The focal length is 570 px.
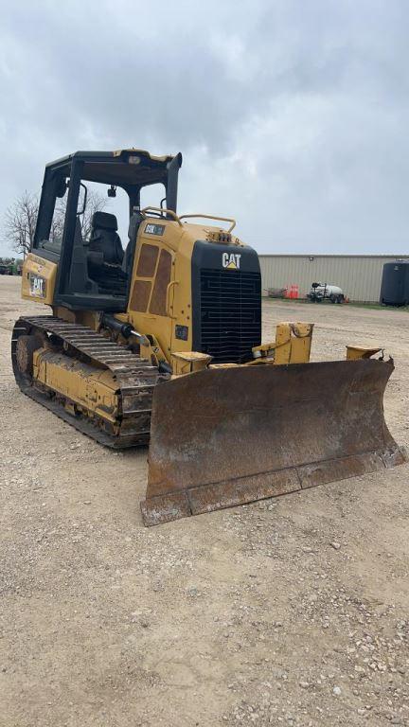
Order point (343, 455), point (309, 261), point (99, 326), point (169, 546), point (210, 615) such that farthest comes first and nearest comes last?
point (309, 261)
point (99, 326)
point (343, 455)
point (169, 546)
point (210, 615)

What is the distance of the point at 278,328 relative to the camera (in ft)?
19.1

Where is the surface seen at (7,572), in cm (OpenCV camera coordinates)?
(-118, 125, 340)

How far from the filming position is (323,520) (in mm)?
4285

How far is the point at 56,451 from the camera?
5547mm

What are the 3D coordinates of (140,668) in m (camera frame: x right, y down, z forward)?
(-0.30, 1.45, 2.69)

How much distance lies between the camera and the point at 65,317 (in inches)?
308

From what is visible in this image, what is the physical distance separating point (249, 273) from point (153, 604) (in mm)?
3815

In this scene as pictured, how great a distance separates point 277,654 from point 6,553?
71.5 inches

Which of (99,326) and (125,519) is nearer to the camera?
(125,519)

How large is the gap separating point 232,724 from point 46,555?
168 cm

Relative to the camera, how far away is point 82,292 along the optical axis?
7102mm

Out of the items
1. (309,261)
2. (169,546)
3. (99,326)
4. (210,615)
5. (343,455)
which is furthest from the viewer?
(309,261)

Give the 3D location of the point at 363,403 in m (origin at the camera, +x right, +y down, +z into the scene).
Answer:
(1.57, 0.40, 5.60)

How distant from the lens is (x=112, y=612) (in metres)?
3.08

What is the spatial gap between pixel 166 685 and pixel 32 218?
5265 centimetres

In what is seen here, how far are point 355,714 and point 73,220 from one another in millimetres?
5922

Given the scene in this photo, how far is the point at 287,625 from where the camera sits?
3.06m

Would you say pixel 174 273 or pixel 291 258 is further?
pixel 291 258

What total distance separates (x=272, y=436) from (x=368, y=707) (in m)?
2.58

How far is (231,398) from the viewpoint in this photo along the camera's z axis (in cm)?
474

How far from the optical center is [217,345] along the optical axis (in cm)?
583

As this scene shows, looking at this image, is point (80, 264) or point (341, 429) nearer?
point (341, 429)
